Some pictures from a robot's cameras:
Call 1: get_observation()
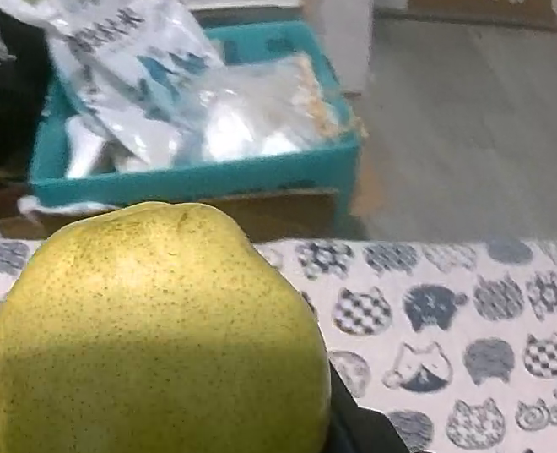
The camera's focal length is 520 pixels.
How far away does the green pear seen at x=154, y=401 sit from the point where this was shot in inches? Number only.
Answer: 2.7
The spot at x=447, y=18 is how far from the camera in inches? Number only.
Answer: 61.2
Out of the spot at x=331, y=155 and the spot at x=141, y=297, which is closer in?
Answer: spot at x=141, y=297
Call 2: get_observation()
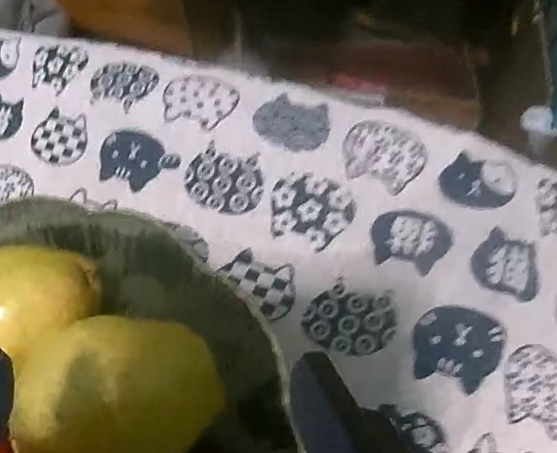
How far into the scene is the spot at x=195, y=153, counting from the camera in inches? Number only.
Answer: 10.5
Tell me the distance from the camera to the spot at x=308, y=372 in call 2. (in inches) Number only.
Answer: 4.1
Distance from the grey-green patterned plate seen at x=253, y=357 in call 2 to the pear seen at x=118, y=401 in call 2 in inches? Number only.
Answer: 2.2
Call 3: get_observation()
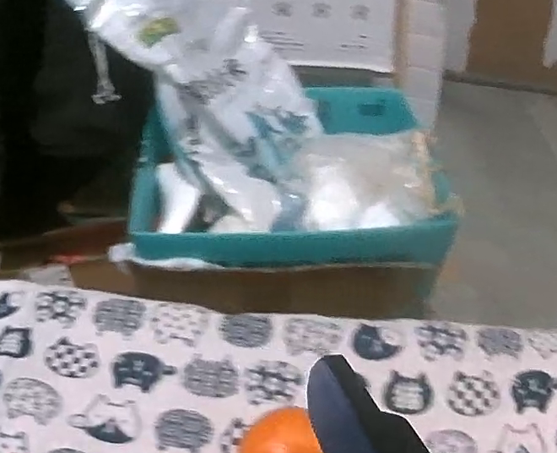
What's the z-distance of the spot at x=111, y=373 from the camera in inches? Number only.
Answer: 14.4
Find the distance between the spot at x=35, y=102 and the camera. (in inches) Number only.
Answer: 24.4
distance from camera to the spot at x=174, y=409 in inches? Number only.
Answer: 14.0
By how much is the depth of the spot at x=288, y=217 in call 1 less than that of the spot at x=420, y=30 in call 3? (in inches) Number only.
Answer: 17.5
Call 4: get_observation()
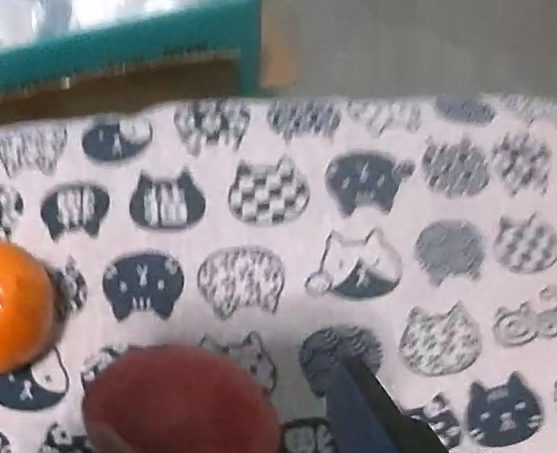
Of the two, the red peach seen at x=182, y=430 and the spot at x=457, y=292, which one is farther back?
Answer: spot at x=457, y=292
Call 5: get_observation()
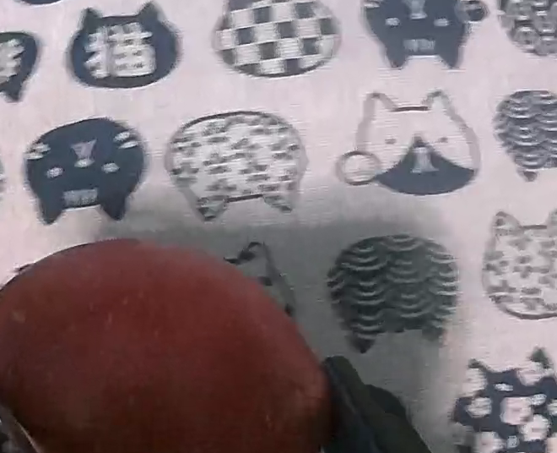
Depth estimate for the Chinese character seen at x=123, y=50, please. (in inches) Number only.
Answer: 6.5
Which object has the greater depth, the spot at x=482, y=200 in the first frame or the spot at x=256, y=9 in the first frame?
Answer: spot at x=482, y=200 in the first frame
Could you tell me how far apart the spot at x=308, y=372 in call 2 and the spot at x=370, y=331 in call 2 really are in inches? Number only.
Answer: 4.8
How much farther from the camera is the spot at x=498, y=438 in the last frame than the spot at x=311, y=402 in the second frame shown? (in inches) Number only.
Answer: 1.4
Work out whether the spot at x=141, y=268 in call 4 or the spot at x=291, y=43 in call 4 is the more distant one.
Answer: spot at x=291, y=43 in call 4
